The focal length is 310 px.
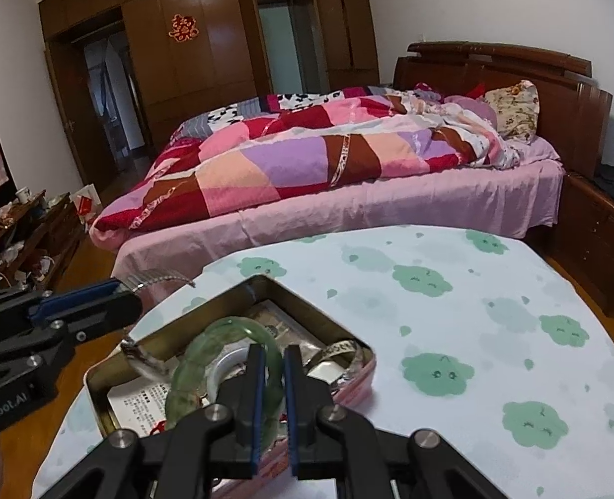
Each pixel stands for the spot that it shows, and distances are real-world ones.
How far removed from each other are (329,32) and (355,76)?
603 mm

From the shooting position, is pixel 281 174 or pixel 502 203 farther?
pixel 502 203

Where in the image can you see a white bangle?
(229, 360)

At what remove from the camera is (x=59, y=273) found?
4.916 feet

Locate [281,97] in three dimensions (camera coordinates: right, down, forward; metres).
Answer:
(-0.156, -1.105, 2.012)

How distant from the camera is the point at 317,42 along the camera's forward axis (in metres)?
2.724

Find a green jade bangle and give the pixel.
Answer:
(199, 360)

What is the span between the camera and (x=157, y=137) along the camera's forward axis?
9.439 ft

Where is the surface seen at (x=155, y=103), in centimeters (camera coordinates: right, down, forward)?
(-153.1, -158.9, 266.7)

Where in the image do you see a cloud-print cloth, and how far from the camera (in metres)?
(453, 325), 0.272 metres

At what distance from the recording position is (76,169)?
2.532m

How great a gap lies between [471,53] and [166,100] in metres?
2.856

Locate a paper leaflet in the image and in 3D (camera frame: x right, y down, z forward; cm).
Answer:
(140, 394), at (-14.7, 12.9, 22.1)

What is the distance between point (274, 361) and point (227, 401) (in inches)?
1.17

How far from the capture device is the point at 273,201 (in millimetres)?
879

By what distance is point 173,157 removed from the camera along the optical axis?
125.1 cm

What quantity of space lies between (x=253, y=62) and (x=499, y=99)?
7.998ft

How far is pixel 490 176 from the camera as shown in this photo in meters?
1.019

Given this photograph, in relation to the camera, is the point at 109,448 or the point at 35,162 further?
the point at 35,162

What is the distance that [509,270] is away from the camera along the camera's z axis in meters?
0.319

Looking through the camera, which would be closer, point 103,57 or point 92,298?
point 92,298
